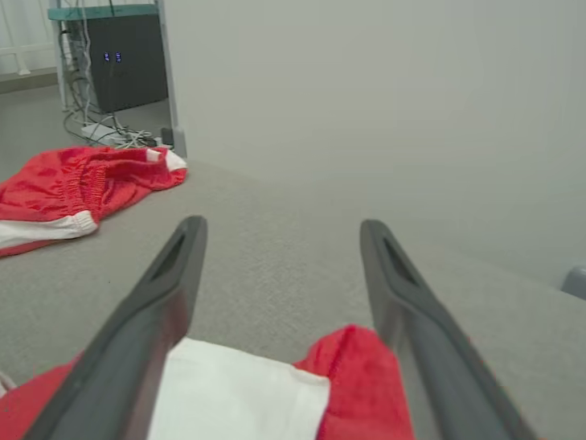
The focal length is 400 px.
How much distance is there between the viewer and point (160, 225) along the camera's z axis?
15.44 inches

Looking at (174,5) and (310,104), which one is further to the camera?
(174,5)

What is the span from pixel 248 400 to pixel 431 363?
157 millimetres

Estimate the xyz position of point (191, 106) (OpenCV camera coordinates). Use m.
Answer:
(-0.264, -0.296, 1.003)

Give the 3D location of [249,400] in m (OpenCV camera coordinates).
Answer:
(-0.022, 0.093, 0.203)

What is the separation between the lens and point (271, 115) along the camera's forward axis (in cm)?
83.0

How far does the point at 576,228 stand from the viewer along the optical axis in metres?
0.54

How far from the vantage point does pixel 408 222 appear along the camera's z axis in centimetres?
70.7

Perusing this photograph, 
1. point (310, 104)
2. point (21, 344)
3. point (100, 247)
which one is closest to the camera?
point (21, 344)

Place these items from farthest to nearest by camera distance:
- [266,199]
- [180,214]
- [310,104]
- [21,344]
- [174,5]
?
[174,5] → [310,104] → [266,199] → [180,214] → [21,344]

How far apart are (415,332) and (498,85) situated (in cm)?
56.5

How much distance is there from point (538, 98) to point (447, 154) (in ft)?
0.48

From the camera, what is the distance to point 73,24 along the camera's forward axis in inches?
69.41

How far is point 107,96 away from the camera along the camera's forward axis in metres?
1.92

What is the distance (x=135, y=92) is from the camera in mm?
2008

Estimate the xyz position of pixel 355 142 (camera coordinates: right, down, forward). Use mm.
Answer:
(115, -144, 720)

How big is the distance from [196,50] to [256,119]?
0.23 m

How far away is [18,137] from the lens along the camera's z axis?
1765 millimetres

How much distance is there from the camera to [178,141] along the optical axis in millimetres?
1075

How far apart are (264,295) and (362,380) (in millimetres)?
113

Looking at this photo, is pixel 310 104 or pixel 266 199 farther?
pixel 310 104

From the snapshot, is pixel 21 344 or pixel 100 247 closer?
pixel 21 344

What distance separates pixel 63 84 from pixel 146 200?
6.281 feet
